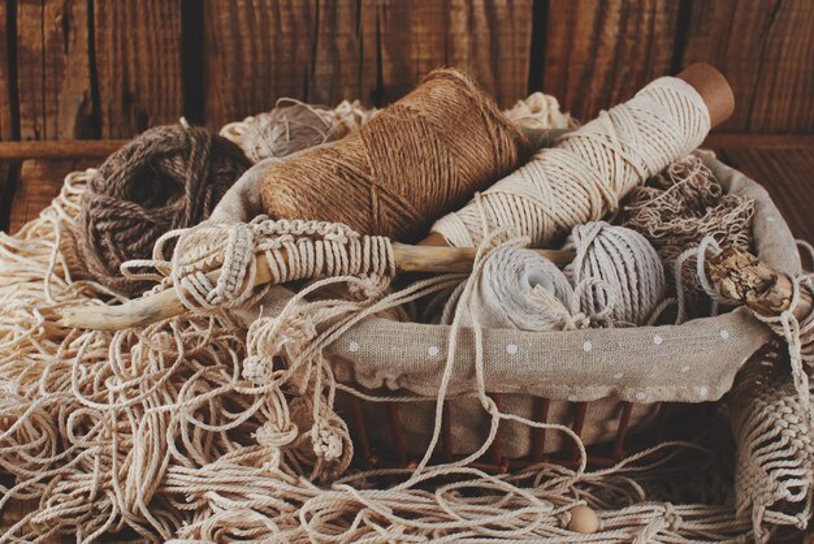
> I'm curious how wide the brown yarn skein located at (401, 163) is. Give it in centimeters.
approximately 9.2 cm
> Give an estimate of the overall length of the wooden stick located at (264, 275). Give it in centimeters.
approximately 32.2 cm
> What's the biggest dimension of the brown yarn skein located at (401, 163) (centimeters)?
approximately 18.8 cm
